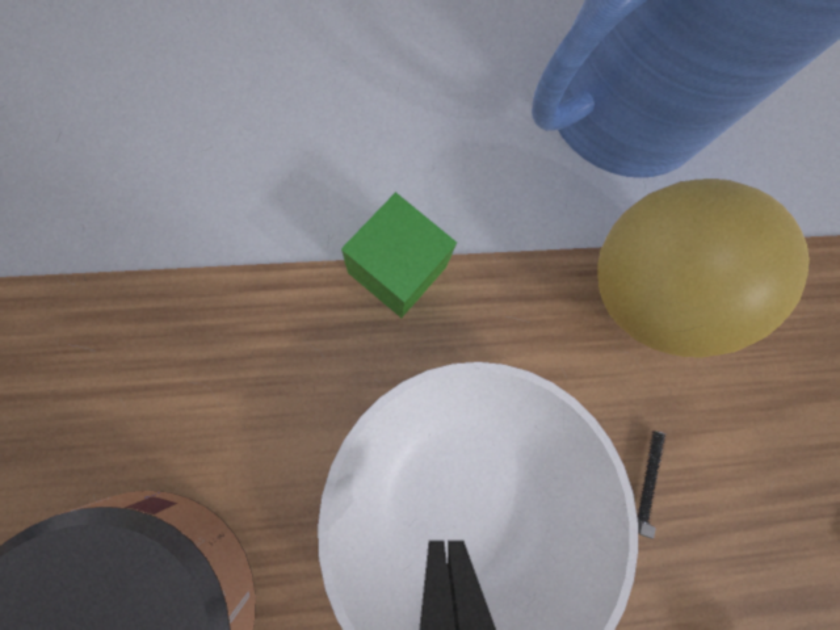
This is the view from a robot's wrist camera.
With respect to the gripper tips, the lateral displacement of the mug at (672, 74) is 8.2 centimeters right.
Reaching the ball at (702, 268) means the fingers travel 8.1 centimeters right, 8.6 centimeters up and 1.4 centimeters forward.
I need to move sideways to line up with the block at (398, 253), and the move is 1.5 centimeters left.
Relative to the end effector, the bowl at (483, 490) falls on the right.
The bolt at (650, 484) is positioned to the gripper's right.
